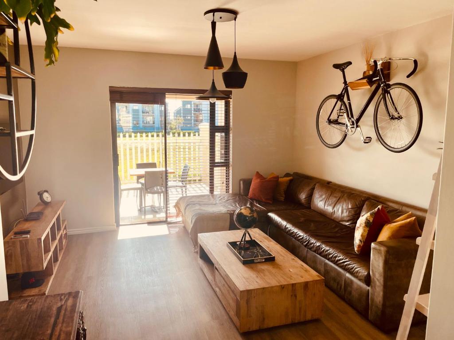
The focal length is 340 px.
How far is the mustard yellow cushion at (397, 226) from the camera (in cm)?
272.7
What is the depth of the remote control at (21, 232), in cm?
319.3
